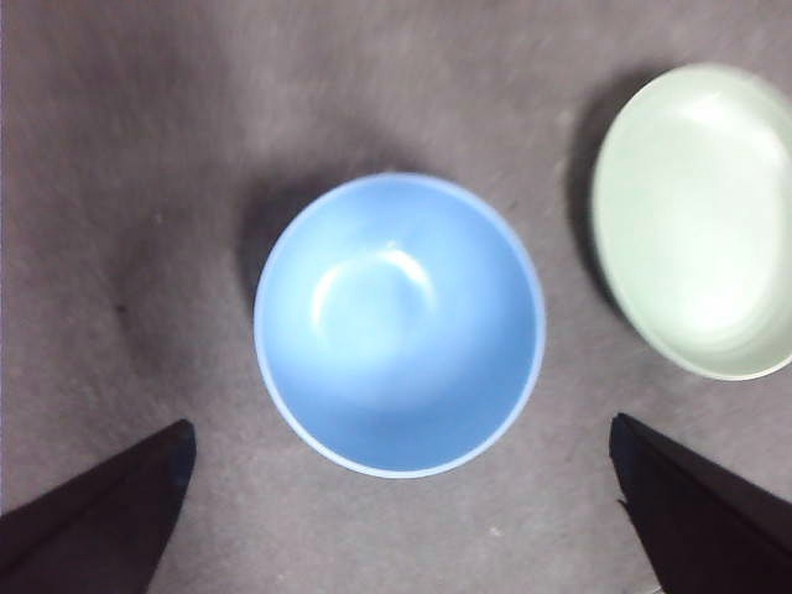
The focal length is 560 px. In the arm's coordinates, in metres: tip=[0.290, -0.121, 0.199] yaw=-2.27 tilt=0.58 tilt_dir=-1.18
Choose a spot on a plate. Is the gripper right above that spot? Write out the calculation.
Plate: pixel (699, 217)
Spot straight below the gripper: (317, 408)
Error right in the picture ≈ 0.255 m
Error up in the picture ≈ 0.119 m
Picture right, in the arm's axes = (cos(yaw), sin(yaw)) = (cos(-2.27), sin(-2.27)) = (-0.644, -0.765)
Picture up, in the arm's axes = (-sin(yaw), cos(yaw)) = (0.765, -0.644)
Move = error right × picture right + error up × picture up = 0.255 × (-0.644, -0.765) + 0.119 × (0.765, -0.644) = (-0.073, -0.272) m
Goal = tip + move = (0.290, -0.121) + (-0.073, -0.272) = (0.217, -0.393) m
Distance to move = √((-0.073)² + (-0.272)²) = 0.282 m
Lined up (within 0.02 m)? 0.282 ≥ 0.02, so no
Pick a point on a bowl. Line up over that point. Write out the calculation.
Bowl: pixel (399, 322)
Spot straight below the gripper: (317, 408)
Error right in the picture ≈ 0.048 m
Error up in the picture ≈ 0.044 m
Picture right, in the arm's axes = (cos(yaw), sin(yaw)) = (cos(-2.27), sin(-2.27)) = (-0.644, -0.765)
Picture up, in the arm's axes = (-sin(yaw), cos(yaw)) = (0.765, -0.644)
Move = error right × picture right + error up × picture up = 0.048 × (-0.644, -0.765) + 0.044 × (0.765, -0.644) = (0.003, -0.065) m
Goal = tip + move = (0.290, -0.121) + (0.003, -0.065) = (0.293, -0.186) m
Distance to move = √(0.003² + (-0.065)²) = 0.065 m
Lined up already (within 0.02 m)? 0.065 ≥ 0.02, so no
